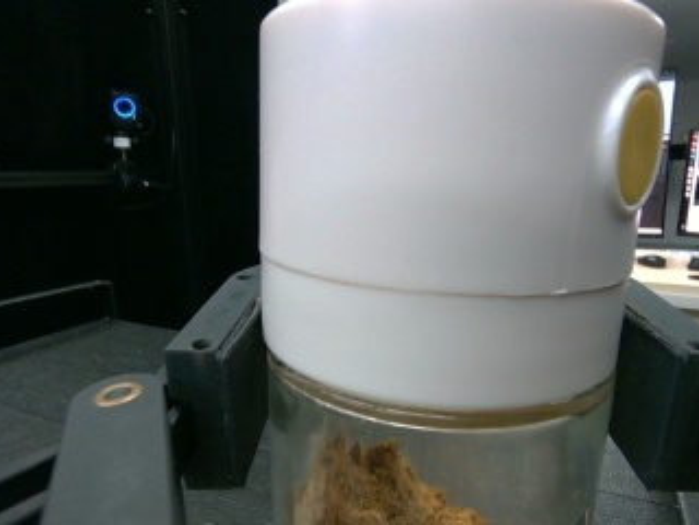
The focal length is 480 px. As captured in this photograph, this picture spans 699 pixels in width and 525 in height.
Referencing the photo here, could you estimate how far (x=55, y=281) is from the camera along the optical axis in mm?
1213

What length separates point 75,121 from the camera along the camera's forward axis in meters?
1.249

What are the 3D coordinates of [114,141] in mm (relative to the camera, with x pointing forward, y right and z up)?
(1252, -595, 310)

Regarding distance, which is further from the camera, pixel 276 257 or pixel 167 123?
pixel 167 123

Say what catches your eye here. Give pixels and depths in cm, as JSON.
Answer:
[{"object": "jar", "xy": [446, 197], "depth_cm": 5.3}]

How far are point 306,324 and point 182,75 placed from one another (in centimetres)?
139.7

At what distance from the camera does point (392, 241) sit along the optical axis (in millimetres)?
56

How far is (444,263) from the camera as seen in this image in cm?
5.5

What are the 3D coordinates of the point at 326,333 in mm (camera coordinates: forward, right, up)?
(63, -3, -9)

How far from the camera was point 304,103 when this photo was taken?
0.059m

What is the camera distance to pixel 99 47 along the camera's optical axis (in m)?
1.252

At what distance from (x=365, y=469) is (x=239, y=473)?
0.024 m

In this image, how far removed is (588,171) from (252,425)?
0.065 m

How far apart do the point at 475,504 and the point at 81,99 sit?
1454 mm

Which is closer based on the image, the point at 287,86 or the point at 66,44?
the point at 287,86

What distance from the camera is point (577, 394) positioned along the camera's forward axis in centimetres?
6.3

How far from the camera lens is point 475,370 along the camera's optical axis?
58mm
